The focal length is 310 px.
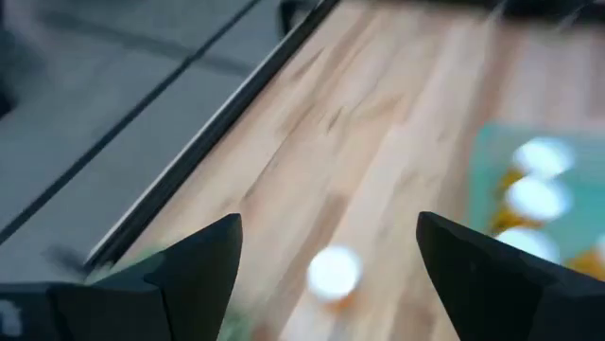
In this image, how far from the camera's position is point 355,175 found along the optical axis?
421 millimetres

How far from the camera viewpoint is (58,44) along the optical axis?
2219 mm

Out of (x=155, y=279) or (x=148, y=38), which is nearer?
(x=155, y=279)

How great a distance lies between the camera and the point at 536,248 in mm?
267

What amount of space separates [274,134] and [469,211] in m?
0.29

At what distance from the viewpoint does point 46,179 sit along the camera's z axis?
4.750ft

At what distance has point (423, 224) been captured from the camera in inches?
4.01

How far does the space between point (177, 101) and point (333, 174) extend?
1515mm

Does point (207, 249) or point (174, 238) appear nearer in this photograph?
point (207, 249)

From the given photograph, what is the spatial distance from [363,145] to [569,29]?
43.9 cm

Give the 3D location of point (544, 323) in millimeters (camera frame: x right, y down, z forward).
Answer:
(44, 28, 56)

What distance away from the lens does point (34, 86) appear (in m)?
1.93

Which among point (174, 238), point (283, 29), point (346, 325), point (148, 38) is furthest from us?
point (148, 38)

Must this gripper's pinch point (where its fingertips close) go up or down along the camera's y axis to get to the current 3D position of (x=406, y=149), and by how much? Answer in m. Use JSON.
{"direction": "up", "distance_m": 0.054}

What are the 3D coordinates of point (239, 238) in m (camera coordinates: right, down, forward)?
(-0.022, 0.022, 0.104)

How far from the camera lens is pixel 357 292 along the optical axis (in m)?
0.34

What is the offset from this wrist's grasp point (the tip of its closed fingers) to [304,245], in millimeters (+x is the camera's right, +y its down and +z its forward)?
(-10, 69, 265)

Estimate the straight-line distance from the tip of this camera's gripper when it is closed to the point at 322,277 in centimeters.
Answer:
19.0

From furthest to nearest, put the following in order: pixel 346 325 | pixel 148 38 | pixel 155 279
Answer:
pixel 148 38 > pixel 346 325 > pixel 155 279

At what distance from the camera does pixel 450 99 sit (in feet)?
1.56

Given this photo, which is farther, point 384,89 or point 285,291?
point 384,89

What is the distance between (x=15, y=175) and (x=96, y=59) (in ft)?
3.10

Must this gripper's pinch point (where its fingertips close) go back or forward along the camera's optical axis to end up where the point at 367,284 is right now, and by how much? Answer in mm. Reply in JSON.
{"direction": "forward", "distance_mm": 229}

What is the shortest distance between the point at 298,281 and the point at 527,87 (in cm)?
45.0

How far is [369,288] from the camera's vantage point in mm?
336

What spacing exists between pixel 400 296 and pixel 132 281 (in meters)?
0.32

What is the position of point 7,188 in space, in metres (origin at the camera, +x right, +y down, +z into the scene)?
(-1.419, 0.072, 1.444)
